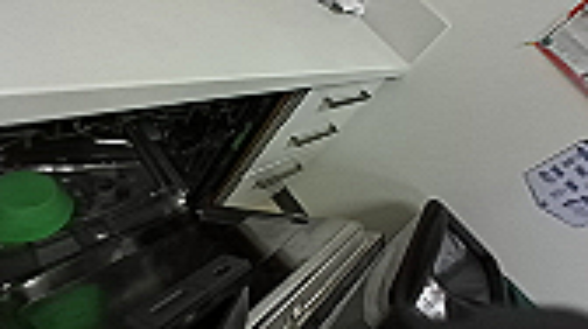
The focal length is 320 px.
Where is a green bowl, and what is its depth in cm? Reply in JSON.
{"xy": [29, 204], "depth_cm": 81.0}
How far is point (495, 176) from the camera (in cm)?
102.5
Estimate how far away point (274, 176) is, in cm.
123.8
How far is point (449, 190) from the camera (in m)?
1.12
